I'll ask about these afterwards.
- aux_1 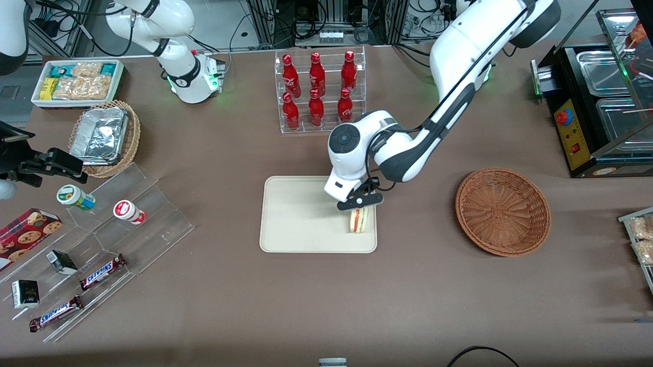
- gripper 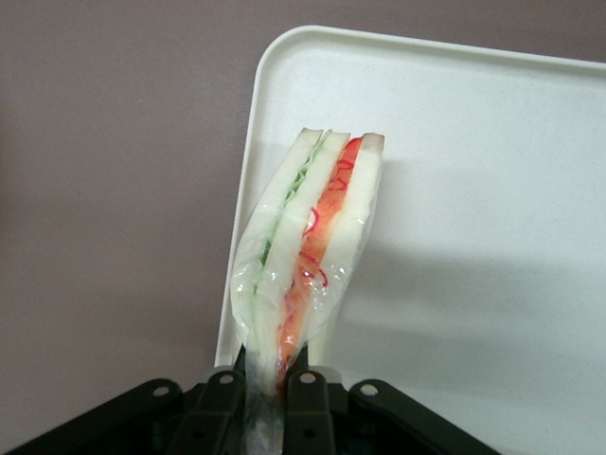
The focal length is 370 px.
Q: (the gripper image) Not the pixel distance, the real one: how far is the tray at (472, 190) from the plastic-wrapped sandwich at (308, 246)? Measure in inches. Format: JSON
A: {"estimate_in": 5.6}
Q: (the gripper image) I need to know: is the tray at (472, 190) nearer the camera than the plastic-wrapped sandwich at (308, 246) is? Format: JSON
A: {"estimate": false}
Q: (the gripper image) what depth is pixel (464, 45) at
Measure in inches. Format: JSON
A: {"estimate_in": 8.8}
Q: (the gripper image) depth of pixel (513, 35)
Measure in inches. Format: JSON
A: {"estimate_in": 8.6}
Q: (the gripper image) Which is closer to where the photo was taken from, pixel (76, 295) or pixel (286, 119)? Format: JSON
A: {"estimate": "pixel (286, 119)"}
